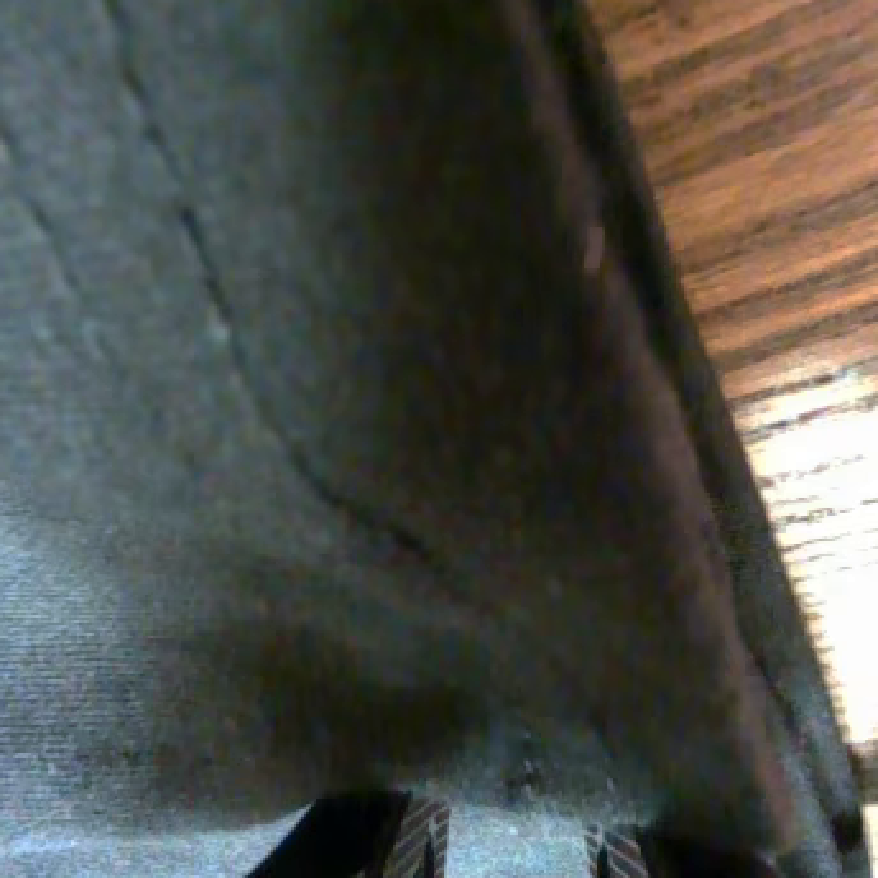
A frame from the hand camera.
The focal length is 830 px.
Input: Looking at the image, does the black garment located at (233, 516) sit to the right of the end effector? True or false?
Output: false
